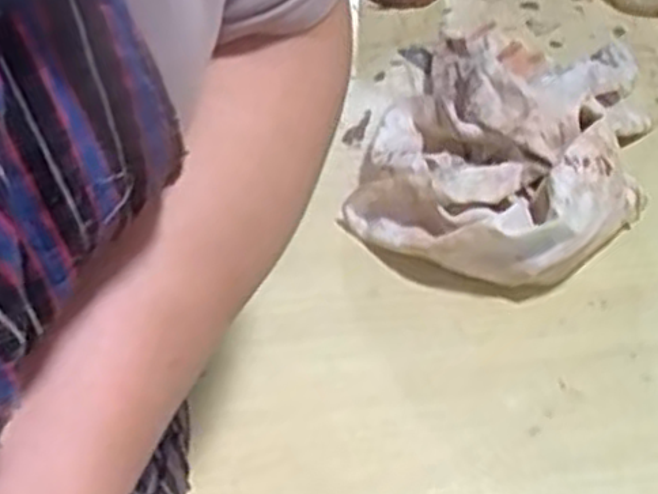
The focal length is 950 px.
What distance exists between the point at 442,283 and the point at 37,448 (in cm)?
27.5

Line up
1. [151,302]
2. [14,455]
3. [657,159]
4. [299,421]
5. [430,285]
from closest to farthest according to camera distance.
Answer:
[14,455]
[151,302]
[299,421]
[430,285]
[657,159]

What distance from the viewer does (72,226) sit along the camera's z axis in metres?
0.231

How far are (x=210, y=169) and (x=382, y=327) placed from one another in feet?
0.676

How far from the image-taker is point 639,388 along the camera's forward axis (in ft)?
1.471

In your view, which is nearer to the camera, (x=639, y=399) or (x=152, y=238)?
(x=152, y=238)

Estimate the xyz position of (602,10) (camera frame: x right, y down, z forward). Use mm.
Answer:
(207, -179, 697)

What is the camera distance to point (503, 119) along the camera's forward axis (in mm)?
513

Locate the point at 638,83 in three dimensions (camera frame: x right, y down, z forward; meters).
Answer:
(0.211, -0.112, 0.628)

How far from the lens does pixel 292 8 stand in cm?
31.0

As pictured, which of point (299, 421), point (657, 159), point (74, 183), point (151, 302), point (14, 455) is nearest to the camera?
point (74, 183)

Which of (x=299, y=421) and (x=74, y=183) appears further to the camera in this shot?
(x=299, y=421)

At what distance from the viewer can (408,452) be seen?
428 mm

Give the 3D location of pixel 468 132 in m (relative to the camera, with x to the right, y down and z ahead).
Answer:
(0.078, -0.064, 0.527)

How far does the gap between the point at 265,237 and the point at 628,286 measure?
0.262m

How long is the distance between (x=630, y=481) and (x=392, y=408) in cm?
11.3

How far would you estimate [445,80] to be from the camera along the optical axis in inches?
23.20

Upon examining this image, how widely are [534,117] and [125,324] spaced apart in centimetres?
29.5

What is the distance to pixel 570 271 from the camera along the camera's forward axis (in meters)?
0.492

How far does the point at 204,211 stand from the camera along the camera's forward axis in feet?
0.972

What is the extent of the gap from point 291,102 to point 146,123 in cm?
9.1

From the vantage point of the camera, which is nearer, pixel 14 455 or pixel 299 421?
pixel 14 455

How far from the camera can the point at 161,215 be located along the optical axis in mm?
291
